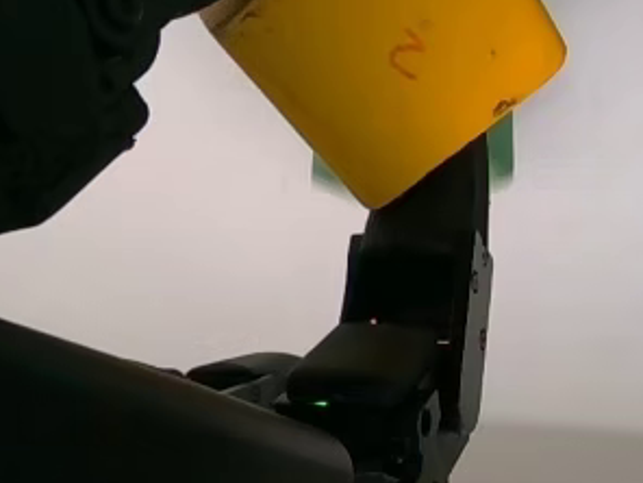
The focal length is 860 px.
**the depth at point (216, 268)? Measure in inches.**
Looks like 19 inches.

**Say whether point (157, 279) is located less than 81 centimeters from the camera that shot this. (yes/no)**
Yes

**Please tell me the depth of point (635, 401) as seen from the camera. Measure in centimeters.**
66 centimeters from the camera.

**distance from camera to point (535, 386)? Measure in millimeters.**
It's about 650 millimeters away.

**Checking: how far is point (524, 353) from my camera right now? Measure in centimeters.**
Roughly 58 centimeters.

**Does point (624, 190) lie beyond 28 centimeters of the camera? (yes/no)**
Yes

